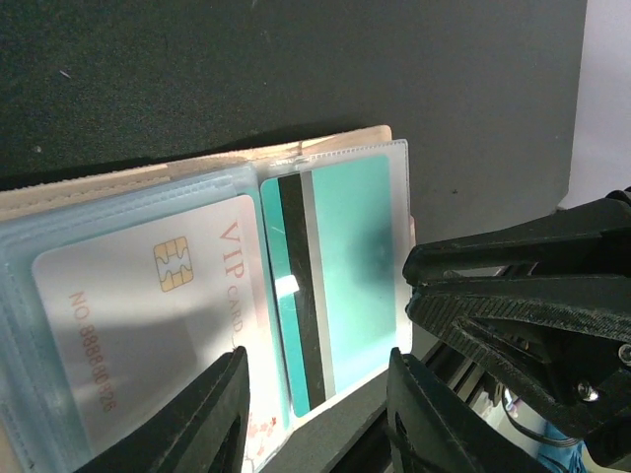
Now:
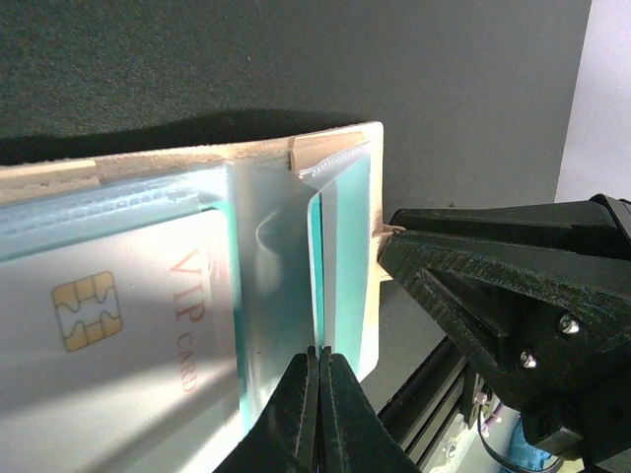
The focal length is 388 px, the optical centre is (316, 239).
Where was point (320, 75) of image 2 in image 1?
[323, 90]
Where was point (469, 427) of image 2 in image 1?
[495, 404]
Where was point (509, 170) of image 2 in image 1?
[513, 158]
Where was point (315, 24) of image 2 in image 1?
[315, 50]
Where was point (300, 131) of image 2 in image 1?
[310, 136]
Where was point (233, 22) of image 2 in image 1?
[251, 58]
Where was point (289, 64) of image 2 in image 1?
[297, 84]
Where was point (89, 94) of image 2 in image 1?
[155, 122]
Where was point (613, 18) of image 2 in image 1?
[613, 1]
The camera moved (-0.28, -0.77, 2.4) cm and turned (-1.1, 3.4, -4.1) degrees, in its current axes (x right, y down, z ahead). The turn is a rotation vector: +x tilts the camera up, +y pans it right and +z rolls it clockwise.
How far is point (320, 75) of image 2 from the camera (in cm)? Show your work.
Match in image 1: (323, 90)
Lens distortion: small
With the camera's turn undone = (323, 90) rotated by (1.1, -3.4, 4.1) degrees = (311, 81)
Parallax in x = 311 − 320 = -9 px, too small to triangulate
Depth by eye ≈ 11.1 cm
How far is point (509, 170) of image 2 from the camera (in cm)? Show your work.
Match in image 1: (513, 158)
Lens distortion: small
With the camera's turn undone = (513, 158) rotated by (1.1, -3.4, 4.1) degrees = (491, 166)
Parallax in x = 491 − 509 = -18 px
Pixels from centre = 491 − 316 = 175 px
Depth = (focal length × move right − pixels from centre × move ahead) ÷ parallax = (388 × (-0.28) − 175 × 2.4) ÷ (-18) = (-108.64 − 420) ÷ (-18) = -528.64 ÷ (-18) = 29.4 cm
